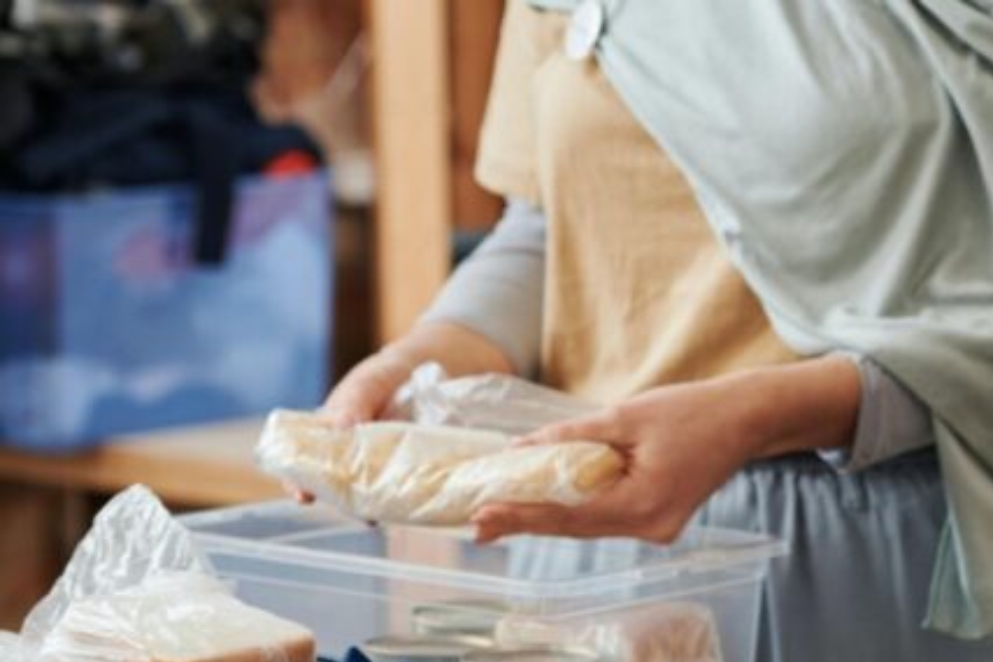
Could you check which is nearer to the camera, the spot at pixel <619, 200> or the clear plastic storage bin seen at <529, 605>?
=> the clear plastic storage bin seen at <529, 605>
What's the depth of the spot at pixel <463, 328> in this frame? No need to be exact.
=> 288 cm
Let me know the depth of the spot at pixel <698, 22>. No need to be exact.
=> 276 cm
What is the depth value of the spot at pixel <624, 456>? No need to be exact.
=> 249 cm
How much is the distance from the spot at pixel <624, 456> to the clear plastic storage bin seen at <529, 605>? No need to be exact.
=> 12 cm
